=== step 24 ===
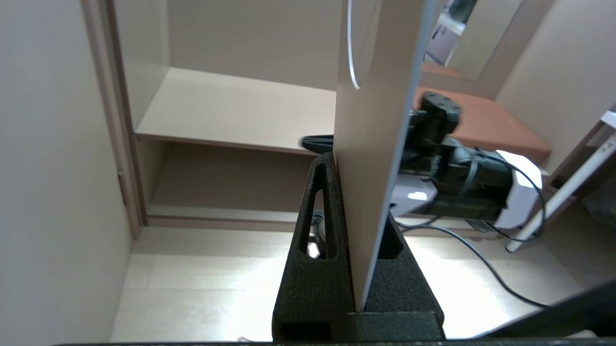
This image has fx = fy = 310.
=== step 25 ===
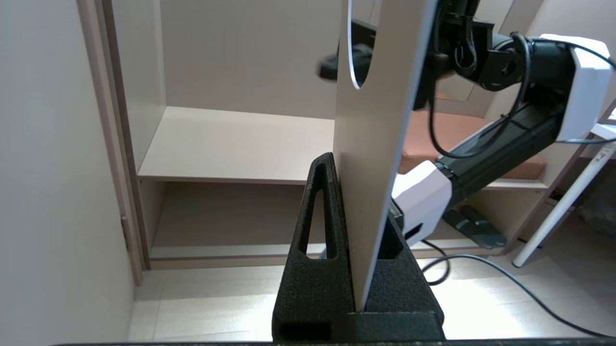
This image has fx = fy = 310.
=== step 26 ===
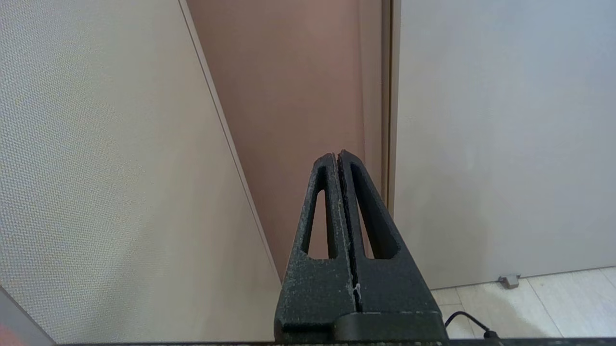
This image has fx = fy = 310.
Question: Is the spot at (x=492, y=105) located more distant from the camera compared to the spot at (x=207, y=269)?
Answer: yes

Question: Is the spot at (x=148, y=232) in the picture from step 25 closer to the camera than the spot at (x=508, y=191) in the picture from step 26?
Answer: no

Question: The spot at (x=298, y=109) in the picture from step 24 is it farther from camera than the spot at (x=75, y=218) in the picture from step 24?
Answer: yes

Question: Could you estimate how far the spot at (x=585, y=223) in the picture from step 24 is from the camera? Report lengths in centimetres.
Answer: about 171.0cm

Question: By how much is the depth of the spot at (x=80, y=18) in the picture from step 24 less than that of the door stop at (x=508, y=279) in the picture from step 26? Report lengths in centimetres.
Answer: 18.4cm

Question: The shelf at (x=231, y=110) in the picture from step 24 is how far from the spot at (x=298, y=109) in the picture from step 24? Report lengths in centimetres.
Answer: about 24.4cm

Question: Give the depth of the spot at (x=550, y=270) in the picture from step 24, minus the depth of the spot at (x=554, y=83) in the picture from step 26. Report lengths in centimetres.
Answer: 86.8cm

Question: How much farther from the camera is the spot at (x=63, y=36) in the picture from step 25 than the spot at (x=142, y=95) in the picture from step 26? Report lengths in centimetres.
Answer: 21.1cm

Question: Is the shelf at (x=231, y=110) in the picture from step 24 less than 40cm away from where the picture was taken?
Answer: no

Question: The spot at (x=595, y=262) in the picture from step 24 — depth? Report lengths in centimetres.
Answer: about 148.0cm

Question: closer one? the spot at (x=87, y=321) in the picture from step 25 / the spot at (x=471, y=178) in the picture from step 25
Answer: the spot at (x=471, y=178) in the picture from step 25

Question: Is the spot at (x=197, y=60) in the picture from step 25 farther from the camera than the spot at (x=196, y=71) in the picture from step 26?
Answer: yes

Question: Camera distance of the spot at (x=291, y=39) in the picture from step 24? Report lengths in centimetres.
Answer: about 114.1cm

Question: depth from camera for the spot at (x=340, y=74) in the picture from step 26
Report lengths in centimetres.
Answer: about 57.6cm

